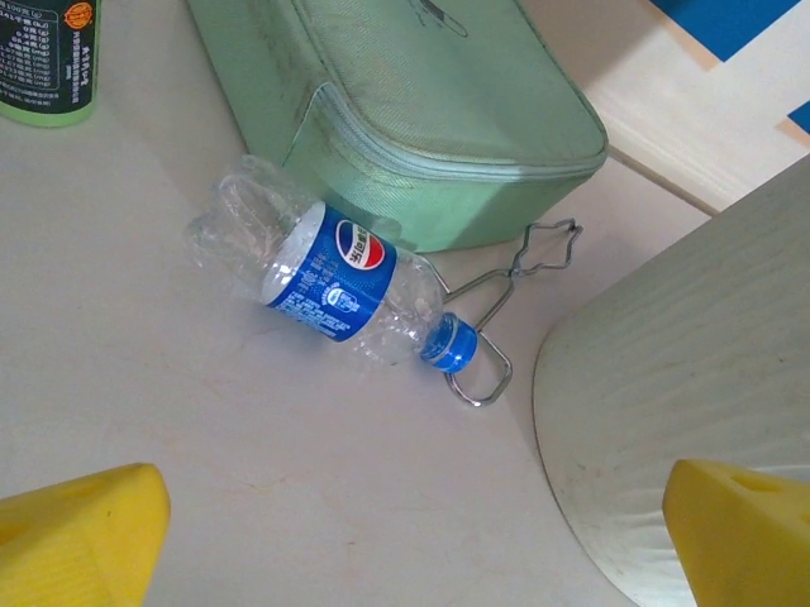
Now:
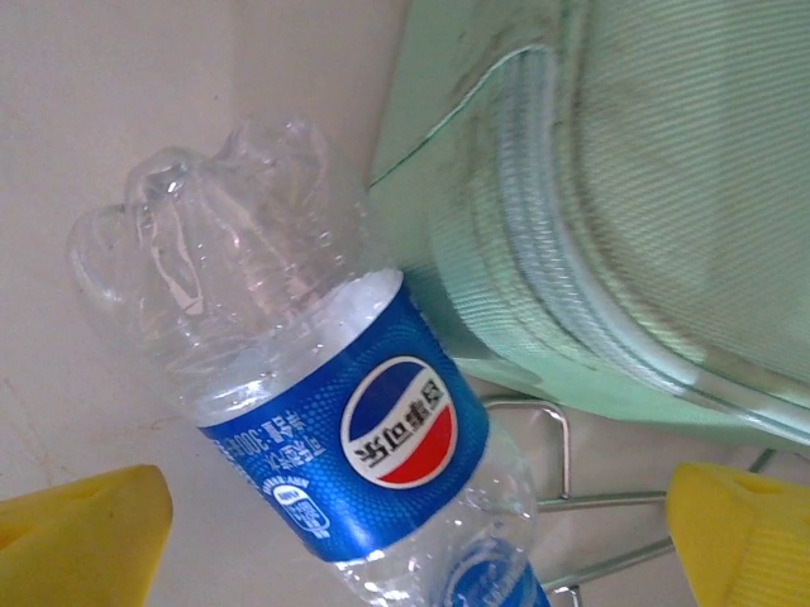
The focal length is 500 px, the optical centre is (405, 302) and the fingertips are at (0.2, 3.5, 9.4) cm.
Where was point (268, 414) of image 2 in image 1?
[311, 258]
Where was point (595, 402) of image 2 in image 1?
[431, 232]
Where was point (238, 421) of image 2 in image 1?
[300, 270]
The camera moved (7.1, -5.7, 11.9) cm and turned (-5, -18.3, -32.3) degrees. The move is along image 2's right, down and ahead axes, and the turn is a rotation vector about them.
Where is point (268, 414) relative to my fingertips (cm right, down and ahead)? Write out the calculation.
In image 1: (311, 258)
Lens distortion: small
Corrected for the turn = (311, 258) rotated by (5, 18.3, 32.3) degrees = (515, 216)
Disparity in x = 515 - 268 = 247 px
Pixels from centre = 515 - 405 = 110 px
Depth = (focal length · move right - pixels from centre · move ahead) / disparity = (500 · 7.1 - 110 · 11.9) / 247 = (3550 - 1309) / 247 = 2241 / 247 = 9.1 cm
Right of the camera = (x - centre x) · depth / focal length = (268 - 405) · 9.1 / 500 = -2.5 cm
Down from the camera = (y - centre y) · depth / focal length = (414 - 302) · 9.1 / 500 = 2.0 cm
From the fingertips = (right, down, depth) - fingertips = (-2.5, 2.0, 9.1) - (0.2, 3.5, 9.4) = (-2.7, -1.5, -0.3) cm
Would the fingertips close on that exact spot? maybe
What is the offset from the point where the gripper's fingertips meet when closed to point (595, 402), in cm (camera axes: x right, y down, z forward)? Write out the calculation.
In image 1: (431, 232)
Lens distortion: small
Corrected for the turn = (431, 232) rotated by (5, 18.3, 32.3) degrees = (644, 256)
Disparity in y = 256 - 402 = -146 px
Pixels from centre = 256 - 302 = -46 px
Depth = (focal length · move down - pixels from centre · move ahead) / disparity = (500 · (-5.7) - (-46) · 11.9) / (-146) = (-2850 - (-547.4)) / (-146) = -2302.6 / (-146) = 15.8 cm
Right of the camera = (x - centre x) · depth / focal length = (595 - 405) · 15.8 / 500 = 6.0 cm
Down from the camera = (y - centre y) · depth / focal length = (402 - 302) · 15.8 / 500 = 3.2 cm
From the fingertips = (right, down, depth) - fingertips = (6.0, 3.2, 15.8) - (0.2, 3.5, 9.4) = (5.8, -0.3, 6.4) cm
Would the fingertips close on that exact spot? no
